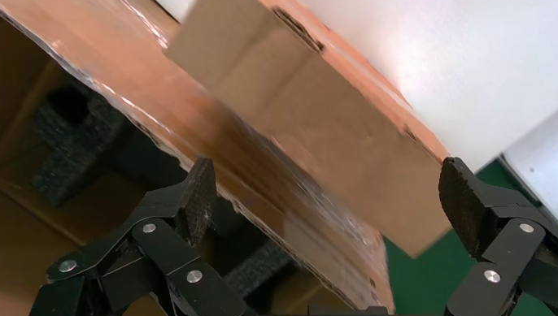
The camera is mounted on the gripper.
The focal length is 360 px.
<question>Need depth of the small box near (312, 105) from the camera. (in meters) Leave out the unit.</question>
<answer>0.178</answer>
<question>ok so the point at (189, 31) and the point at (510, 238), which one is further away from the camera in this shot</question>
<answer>point at (189, 31)</answer>
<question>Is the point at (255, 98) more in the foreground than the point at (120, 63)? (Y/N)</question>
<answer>Y</answer>
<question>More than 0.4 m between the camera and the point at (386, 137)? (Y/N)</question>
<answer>N</answer>
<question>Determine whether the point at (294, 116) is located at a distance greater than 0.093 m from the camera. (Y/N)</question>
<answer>Y</answer>
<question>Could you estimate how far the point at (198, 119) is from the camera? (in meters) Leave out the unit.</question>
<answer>0.304</answer>
